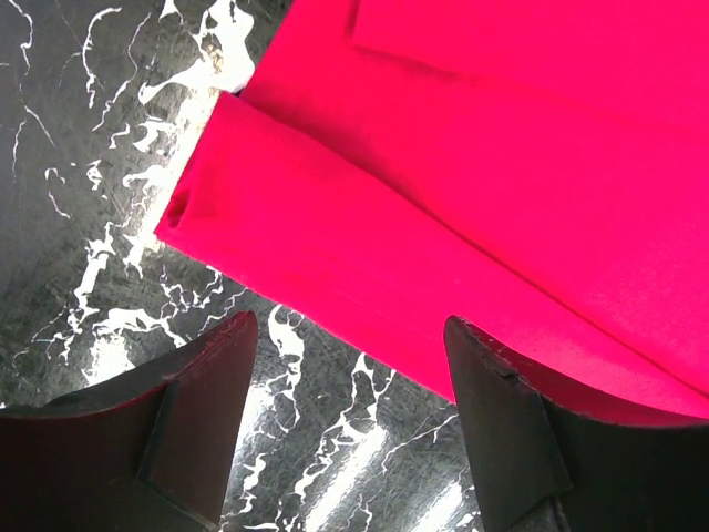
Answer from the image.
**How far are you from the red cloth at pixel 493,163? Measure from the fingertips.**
10.5cm.

